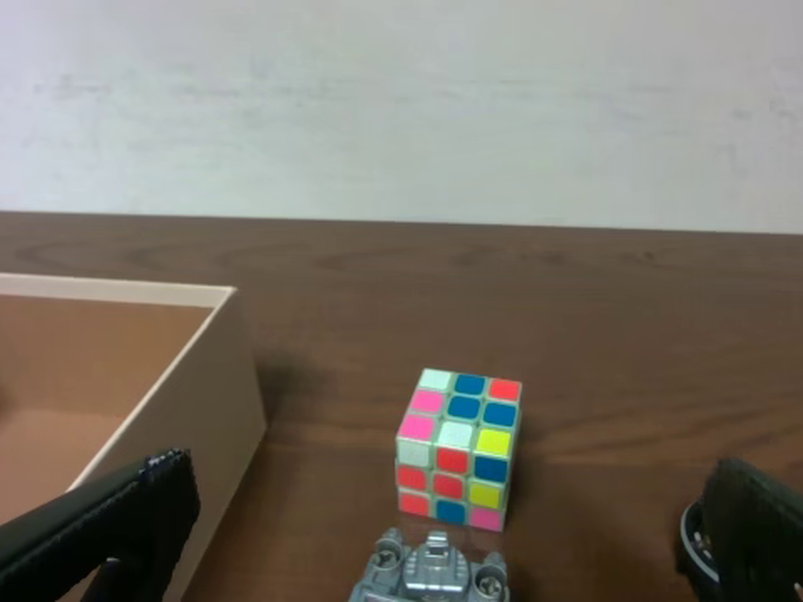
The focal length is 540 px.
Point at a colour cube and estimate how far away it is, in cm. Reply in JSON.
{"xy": [457, 435], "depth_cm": 25.9}
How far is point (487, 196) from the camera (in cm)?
59.7
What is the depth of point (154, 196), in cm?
61.1
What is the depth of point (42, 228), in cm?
58.9
